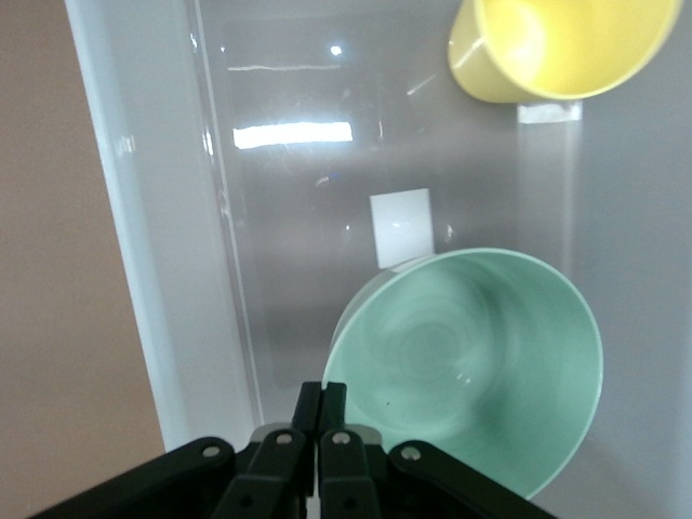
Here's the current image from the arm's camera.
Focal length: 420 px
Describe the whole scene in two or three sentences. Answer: A yellow cup and a larger-looking mint green cup lie in a shiny, pale plastic bin. Black gripper fingers reach in from the bottom edge, right by the green cup's rim. A plain brown surface is visible outside the bin on the left.
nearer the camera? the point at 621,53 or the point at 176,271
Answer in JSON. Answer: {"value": "point at 621,53"}
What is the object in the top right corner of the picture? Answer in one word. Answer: Cup
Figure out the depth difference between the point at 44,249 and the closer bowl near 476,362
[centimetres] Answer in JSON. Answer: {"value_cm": 3.6}
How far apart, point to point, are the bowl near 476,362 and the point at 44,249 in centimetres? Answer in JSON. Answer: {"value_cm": 26.6}
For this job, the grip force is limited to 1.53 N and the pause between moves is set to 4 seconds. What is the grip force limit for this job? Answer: The grip force limit is 1.53 N.
